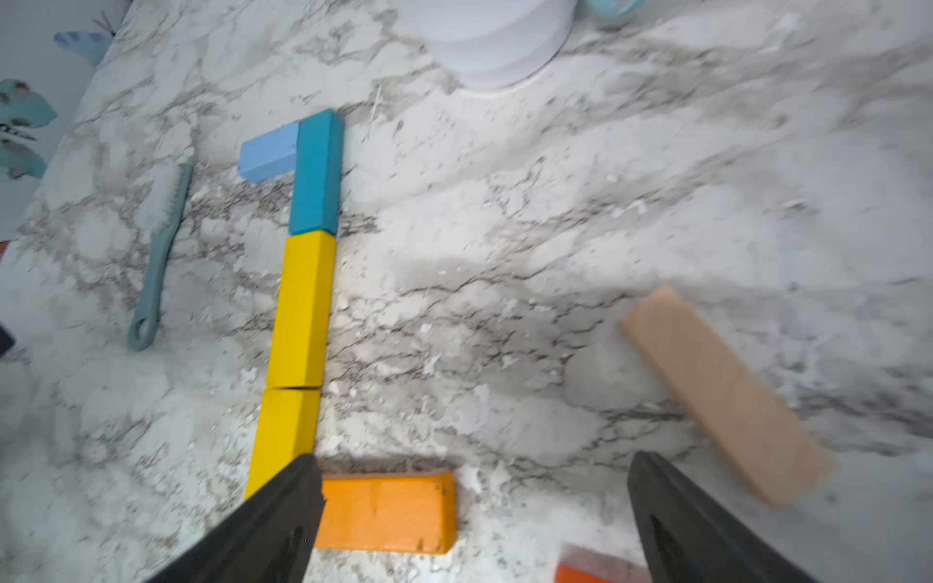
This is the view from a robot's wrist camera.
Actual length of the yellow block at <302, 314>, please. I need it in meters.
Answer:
Approximately 0.090 m.
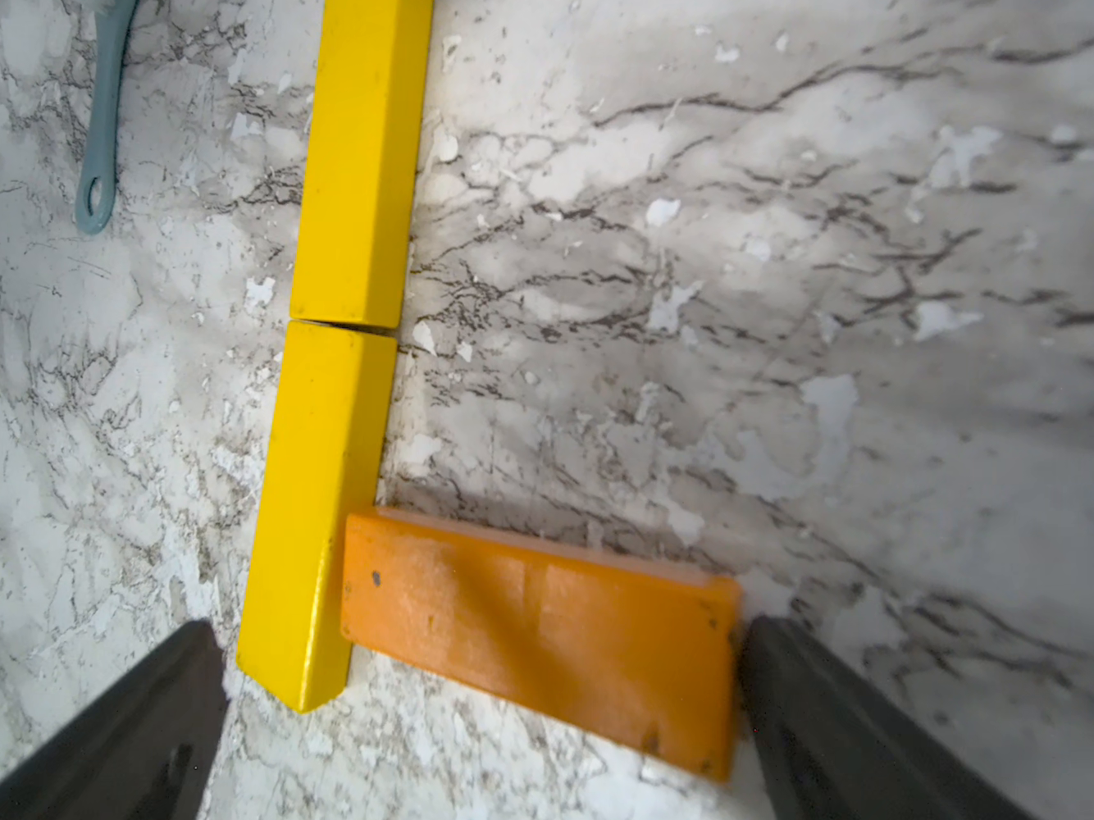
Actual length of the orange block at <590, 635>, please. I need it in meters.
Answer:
Approximately 0.086 m.
